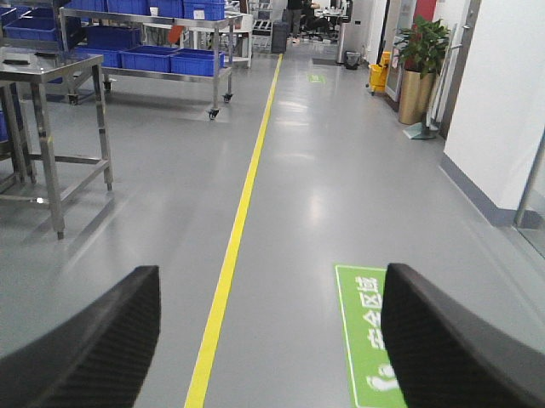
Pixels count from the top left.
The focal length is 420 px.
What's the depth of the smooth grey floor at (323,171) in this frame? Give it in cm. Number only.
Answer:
305
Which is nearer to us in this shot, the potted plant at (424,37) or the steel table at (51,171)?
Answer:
steel table
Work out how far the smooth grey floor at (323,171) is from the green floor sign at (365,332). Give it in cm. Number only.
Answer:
161
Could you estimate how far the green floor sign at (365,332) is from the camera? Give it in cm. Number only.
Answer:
158
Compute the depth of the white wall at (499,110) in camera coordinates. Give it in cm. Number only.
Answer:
252
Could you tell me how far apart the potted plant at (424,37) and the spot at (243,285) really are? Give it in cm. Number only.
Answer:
330
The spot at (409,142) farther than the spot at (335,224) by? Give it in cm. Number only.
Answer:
148
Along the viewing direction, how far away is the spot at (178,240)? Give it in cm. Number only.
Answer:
207
